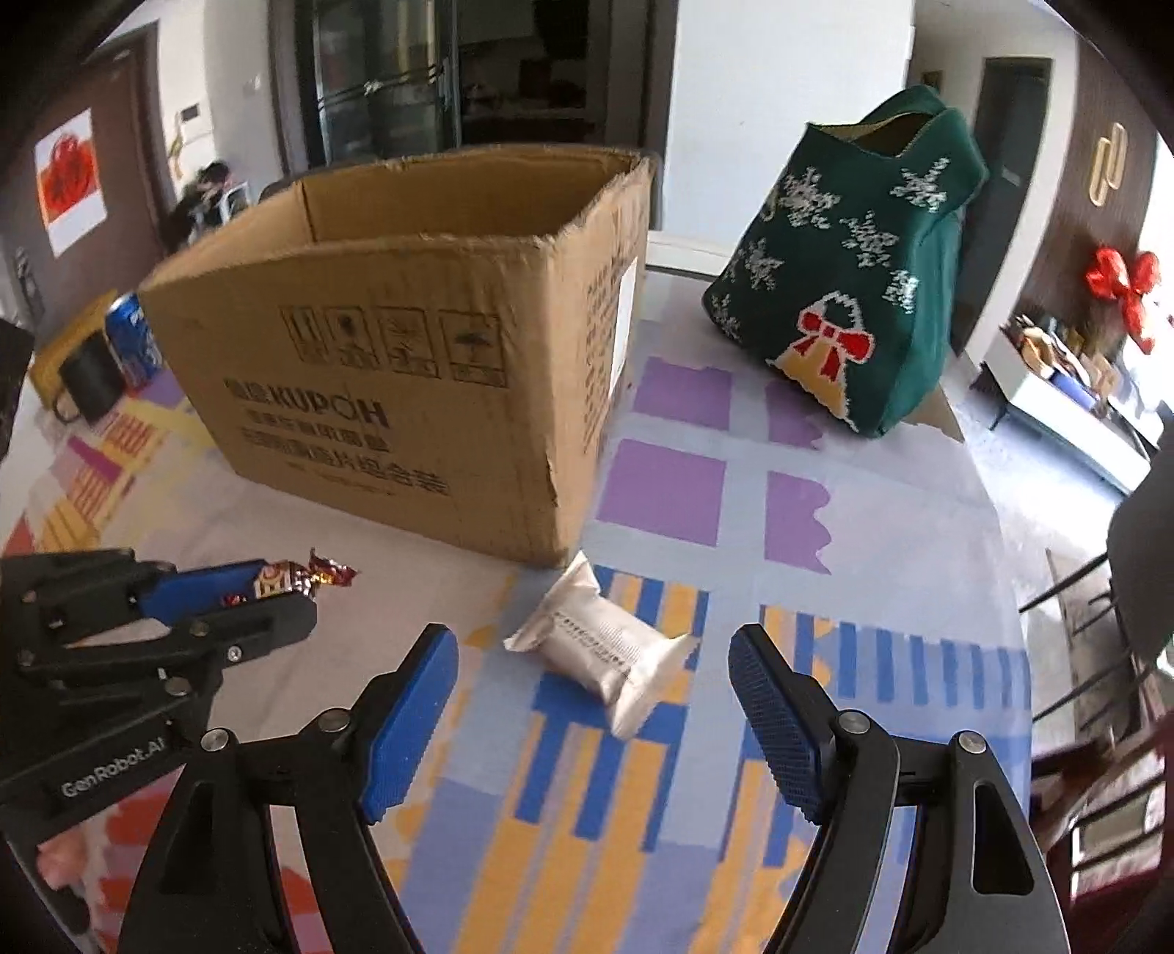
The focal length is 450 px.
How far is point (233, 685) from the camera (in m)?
0.156
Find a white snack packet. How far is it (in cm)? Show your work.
Pixel: (585, 637)
Edges: (544, 598), (661, 692)
Size in pixels = √((661 - 544)² + (692 - 598)²) = 150 px
Actual size ≈ 5.8 cm
Distance from the camera = focal length × actual size / size in pixels = 450 × 5.8 / 150 = 17.4 cm
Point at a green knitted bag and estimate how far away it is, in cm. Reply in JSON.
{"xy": [837, 282], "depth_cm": 21.6}
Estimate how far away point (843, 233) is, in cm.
20.0
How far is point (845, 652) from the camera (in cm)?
18.3
